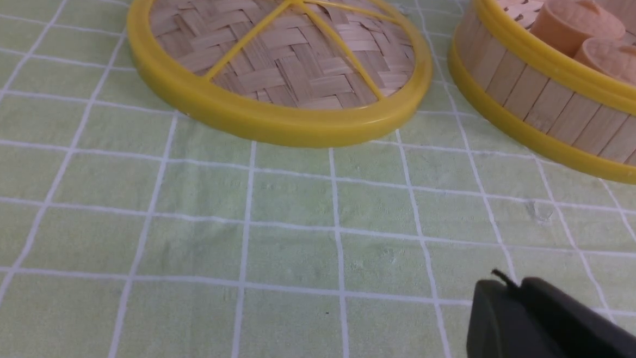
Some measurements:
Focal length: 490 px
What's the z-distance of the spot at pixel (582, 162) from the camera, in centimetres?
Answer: Approximately 33.5 centimetres.
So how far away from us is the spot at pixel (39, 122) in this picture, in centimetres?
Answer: Approximately 26.5 centimetres.
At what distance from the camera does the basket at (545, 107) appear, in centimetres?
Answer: Approximately 32.6 centimetres.
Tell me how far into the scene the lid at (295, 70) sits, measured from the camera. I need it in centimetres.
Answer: Approximately 30.5 centimetres.
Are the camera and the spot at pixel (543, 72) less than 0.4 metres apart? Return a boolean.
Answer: True
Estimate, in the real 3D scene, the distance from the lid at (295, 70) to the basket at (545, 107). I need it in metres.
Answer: Approximately 0.167 metres.
